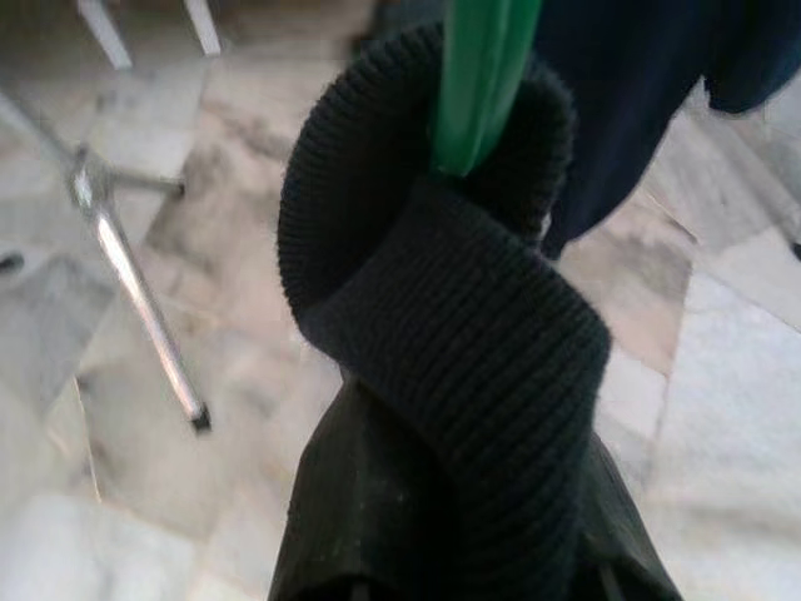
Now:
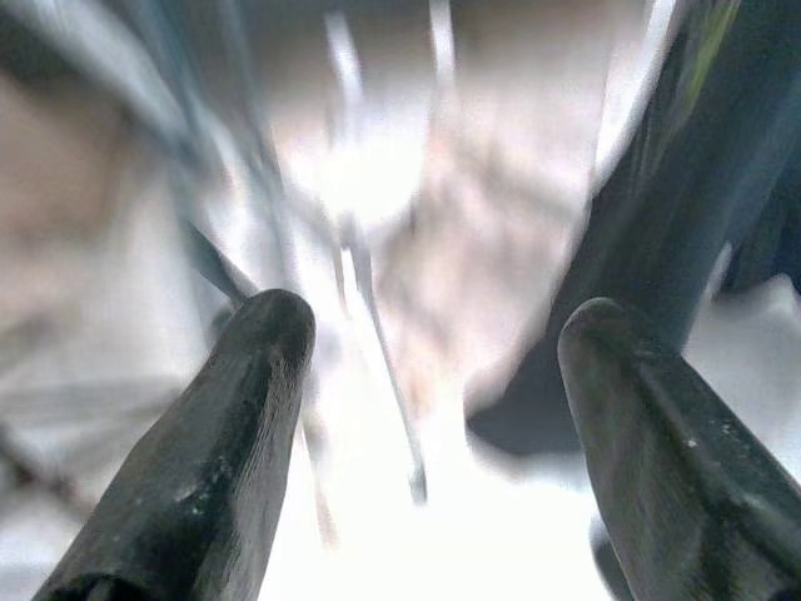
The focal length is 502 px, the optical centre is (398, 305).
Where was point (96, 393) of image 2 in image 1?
out of view
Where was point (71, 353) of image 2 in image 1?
out of view
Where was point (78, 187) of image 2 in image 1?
out of view
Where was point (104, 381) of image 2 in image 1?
out of view
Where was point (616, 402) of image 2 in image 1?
on the gripper
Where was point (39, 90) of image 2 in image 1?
out of view
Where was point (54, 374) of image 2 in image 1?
out of view
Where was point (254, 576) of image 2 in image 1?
on the gripper
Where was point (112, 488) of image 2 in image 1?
on the gripper
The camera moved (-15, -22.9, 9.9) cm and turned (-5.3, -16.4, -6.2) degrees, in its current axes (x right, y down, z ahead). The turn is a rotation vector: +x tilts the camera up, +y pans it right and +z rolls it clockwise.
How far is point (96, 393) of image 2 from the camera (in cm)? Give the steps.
Match in image 1: out of view, so can't triangulate
Estimated depth: about 81.8 cm
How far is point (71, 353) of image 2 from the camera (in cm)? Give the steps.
Match in image 1: out of view, so can't triangulate
Estimated depth: about 85.7 cm
